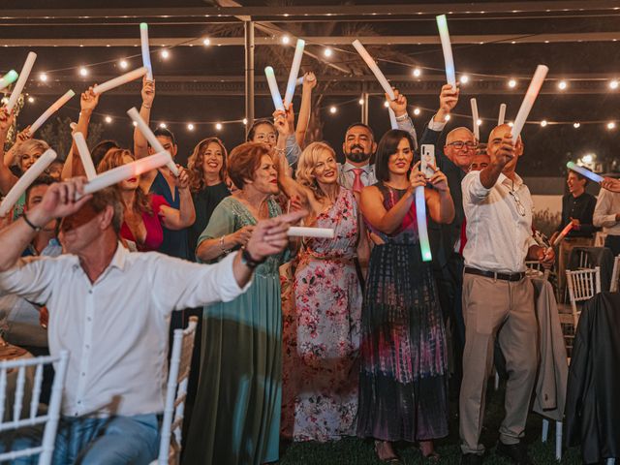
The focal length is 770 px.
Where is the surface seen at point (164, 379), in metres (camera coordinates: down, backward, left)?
(0.49, -2.59, 0.49)

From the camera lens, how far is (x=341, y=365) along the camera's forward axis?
14.6ft

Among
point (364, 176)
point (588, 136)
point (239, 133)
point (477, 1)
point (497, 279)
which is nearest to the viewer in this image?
point (497, 279)

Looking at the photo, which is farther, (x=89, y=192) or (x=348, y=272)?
(x=348, y=272)

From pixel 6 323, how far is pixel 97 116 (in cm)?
605

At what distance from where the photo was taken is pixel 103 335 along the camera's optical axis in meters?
2.45

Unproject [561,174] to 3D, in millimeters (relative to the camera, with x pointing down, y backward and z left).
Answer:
(-781, -10414, -3408)

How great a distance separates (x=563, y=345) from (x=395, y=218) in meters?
1.21

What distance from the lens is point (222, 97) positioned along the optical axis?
8.01 metres

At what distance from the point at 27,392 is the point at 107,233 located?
620 mm

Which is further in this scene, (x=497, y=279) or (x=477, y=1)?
(x=477, y=1)

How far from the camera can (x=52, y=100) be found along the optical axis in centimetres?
725

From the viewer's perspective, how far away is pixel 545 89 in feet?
25.9

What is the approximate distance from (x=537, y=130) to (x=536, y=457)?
661 centimetres

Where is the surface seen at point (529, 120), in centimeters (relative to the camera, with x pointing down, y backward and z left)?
(-144, -987, -282)

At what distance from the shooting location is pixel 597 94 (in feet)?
26.9

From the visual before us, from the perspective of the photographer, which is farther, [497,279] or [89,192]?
[497,279]

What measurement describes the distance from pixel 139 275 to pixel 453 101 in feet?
6.08

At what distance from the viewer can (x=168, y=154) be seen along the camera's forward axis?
2.26 metres

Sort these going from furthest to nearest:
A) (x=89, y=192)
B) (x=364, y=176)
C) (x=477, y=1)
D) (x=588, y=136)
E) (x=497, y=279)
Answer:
(x=588, y=136) → (x=477, y=1) → (x=364, y=176) → (x=497, y=279) → (x=89, y=192)

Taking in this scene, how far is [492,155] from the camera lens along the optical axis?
4.16m

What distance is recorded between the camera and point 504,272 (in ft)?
13.2

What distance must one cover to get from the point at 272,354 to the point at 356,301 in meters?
0.78
